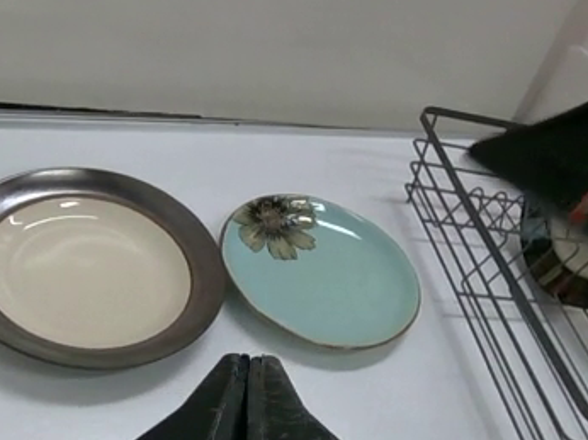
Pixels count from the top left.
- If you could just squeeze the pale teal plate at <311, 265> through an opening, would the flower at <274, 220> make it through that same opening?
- yes
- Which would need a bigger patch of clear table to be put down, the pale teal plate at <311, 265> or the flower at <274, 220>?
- the pale teal plate
